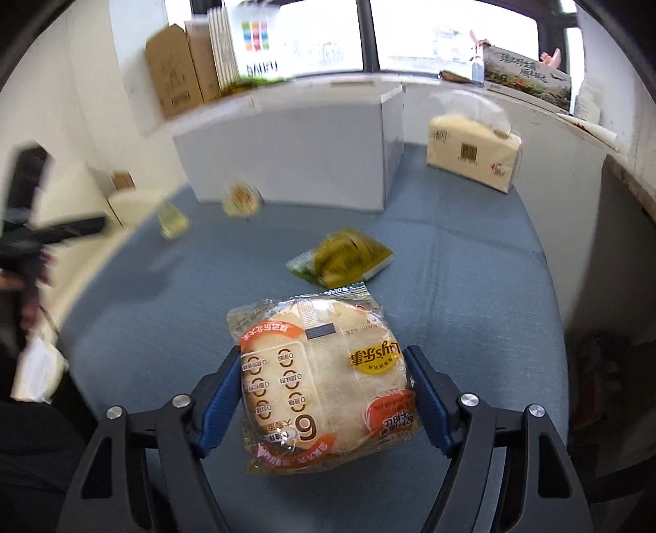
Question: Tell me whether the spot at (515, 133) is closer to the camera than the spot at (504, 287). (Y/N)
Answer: N

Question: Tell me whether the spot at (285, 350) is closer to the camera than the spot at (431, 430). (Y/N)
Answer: N

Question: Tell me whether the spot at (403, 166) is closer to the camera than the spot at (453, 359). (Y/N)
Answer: N

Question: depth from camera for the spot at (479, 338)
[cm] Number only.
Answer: 15

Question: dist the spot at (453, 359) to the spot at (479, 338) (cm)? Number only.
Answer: 3

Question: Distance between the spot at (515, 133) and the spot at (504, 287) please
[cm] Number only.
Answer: 38

